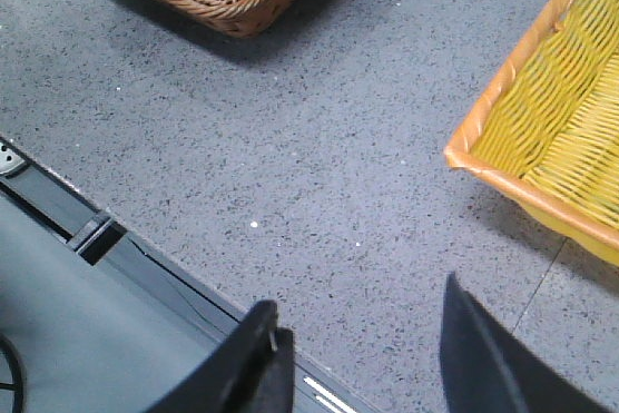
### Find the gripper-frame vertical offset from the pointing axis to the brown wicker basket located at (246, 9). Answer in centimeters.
up 5.1 cm

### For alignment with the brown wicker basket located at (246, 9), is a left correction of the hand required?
yes

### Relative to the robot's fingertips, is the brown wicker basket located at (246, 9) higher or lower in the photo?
higher

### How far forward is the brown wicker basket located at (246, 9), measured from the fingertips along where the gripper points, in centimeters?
32.2 cm

